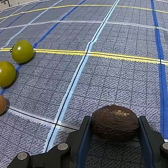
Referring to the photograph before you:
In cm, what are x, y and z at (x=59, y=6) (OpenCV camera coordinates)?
(-8.6, -23.2, 37.6)

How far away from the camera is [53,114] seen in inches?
5.65

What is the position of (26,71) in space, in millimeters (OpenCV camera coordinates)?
(-88, -18, 198)

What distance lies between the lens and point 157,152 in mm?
65

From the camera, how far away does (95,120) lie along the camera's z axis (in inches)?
4.22

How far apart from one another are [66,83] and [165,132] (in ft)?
0.401

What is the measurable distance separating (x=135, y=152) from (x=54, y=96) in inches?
4.12

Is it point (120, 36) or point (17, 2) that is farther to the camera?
point (17, 2)

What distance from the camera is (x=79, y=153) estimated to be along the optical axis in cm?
7.4

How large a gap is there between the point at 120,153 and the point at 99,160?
0.063 ft

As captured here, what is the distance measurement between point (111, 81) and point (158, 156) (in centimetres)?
10.6

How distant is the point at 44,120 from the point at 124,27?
20.7 cm

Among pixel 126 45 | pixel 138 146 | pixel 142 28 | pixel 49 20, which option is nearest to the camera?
pixel 138 146

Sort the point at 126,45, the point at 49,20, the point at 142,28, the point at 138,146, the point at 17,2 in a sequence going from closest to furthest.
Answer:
the point at 138,146
the point at 126,45
the point at 142,28
the point at 49,20
the point at 17,2

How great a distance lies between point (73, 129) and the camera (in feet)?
0.423

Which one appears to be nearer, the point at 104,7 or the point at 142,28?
the point at 142,28

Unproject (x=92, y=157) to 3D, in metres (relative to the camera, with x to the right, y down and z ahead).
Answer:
(0.005, 0.064, 0.108)

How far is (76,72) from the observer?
0.582ft

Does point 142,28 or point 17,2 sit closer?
point 142,28

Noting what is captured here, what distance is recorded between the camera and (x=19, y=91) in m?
0.174

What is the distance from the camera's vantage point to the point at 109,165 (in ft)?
0.330

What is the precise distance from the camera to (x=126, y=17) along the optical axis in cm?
26.5

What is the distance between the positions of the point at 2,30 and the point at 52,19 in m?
0.192
